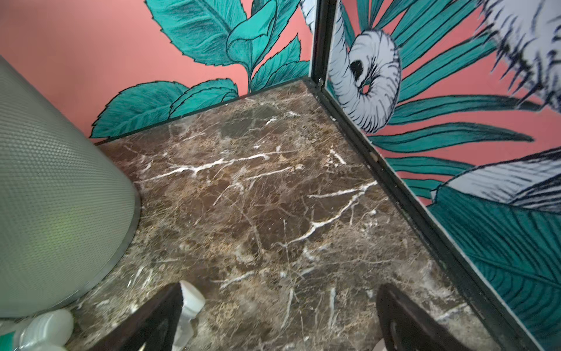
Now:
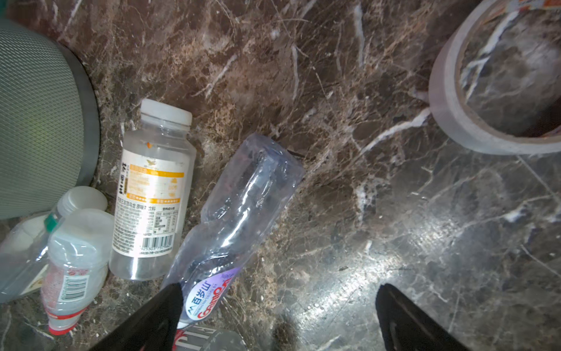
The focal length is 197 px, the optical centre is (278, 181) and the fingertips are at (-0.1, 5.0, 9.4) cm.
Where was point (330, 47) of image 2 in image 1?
[313, 304]
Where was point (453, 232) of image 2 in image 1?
out of view
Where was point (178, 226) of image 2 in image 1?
out of view
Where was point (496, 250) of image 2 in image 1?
out of view
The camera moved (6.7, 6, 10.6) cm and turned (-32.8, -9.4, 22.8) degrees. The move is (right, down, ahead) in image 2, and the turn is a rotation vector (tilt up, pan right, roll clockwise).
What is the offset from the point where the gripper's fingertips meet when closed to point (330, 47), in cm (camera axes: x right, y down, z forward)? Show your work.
In image 1: (313, 304)
Lens distortion: small, but non-square pixels can throw off triangulation
Depth ≈ 15.7 cm
Right of the camera ≈ 4.2 cm
Down from the camera ≈ -10.1 cm
Offset = (right, down, depth) - fingertips = (4.2, -10.1, 15.7) - (-0.1, 5.0, 9.4) = (4.3, -15.1, 6.3) cm
Between the fingers? no
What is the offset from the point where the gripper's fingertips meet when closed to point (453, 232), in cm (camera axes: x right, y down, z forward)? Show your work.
In image 1: out of view, so can't triangulate
Depth ≈ 14.2 cm
Right of the camera ≈ 12.7 cm
Down from the camera ≈ 3.4 cm
Offset = (right, down, depth) - fingertips = (12.7, 3.4, 14.2) - (-0.1, 5.0, 9.4) = (12.8, -1.6, 4.8) cm
Between the fingers? no
